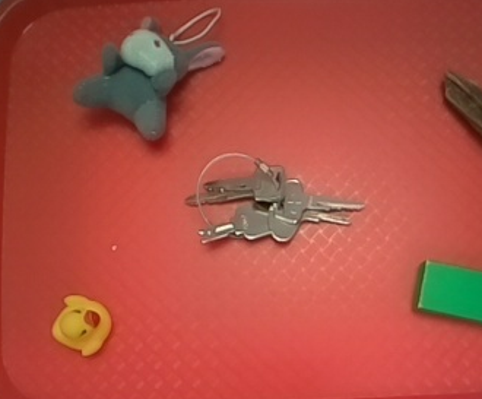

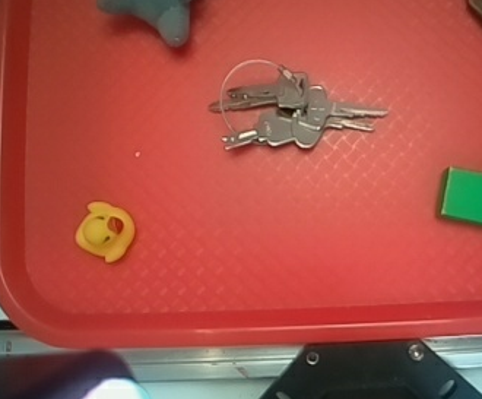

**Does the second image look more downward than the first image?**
yes

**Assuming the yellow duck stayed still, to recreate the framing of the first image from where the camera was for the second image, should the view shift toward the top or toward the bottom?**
toward the top

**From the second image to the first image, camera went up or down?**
up

